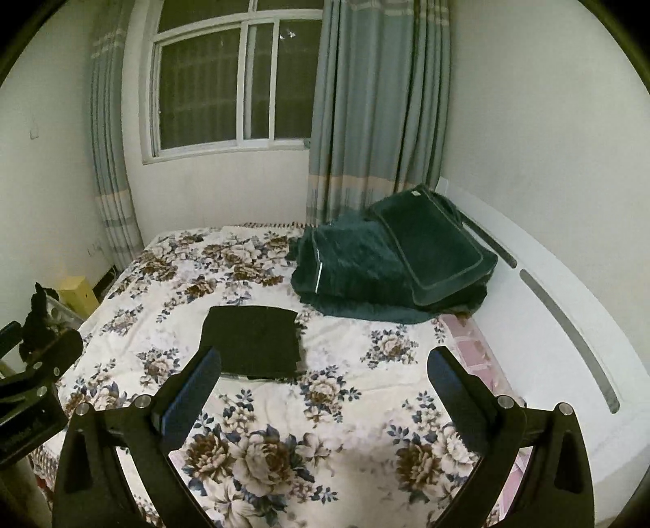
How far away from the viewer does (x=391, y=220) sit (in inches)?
44.83

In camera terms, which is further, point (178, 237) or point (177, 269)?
point (178, 237)

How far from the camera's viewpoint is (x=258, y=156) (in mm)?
1535

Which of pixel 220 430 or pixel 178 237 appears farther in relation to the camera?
pixel 178 237

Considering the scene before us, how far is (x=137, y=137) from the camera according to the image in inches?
52.95

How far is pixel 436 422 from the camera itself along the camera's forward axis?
24.71 inches

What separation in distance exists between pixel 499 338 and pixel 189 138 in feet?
7.815

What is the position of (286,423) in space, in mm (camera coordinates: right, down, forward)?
(-103, 428, 629)

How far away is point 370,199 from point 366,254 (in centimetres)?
82.8

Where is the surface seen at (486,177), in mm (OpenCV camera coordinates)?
(854, -512, 1011)

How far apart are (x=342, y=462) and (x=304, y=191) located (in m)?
1.593

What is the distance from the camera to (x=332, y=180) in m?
1.565

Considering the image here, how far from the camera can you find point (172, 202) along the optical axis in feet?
5.506

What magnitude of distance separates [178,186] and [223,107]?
27.88 inches

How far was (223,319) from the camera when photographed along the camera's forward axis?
31.84 inches

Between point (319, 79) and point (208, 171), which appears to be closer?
point (319, 79)

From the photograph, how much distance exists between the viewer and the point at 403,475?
49.1cm

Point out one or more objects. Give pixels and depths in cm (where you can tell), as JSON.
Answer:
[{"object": "sheet", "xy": [365, 390], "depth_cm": 73.4}, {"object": "white headboard", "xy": [569, 325]}]
